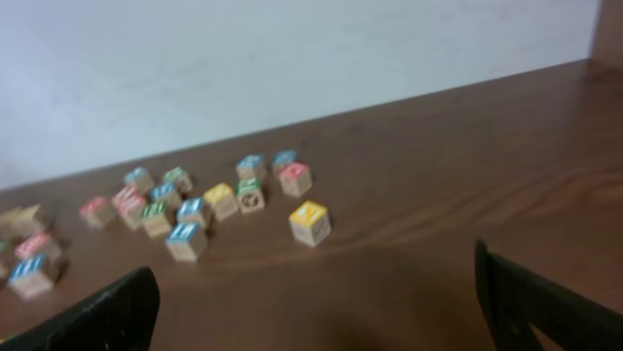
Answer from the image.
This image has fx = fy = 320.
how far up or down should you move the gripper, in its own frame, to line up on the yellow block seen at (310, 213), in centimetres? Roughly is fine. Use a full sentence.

The gripper's vertical error to the yellow block seen at (310, 213), expressed in its own frame, is 11 cm down.

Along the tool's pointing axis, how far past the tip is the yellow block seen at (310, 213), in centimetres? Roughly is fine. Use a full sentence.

Counting only the direction the gripper points, the yellow block seen at (310, 213) is ahead of the jaw tips by 22 cm.

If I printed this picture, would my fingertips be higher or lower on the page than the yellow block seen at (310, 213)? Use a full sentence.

The fingertips are lower in the picture.

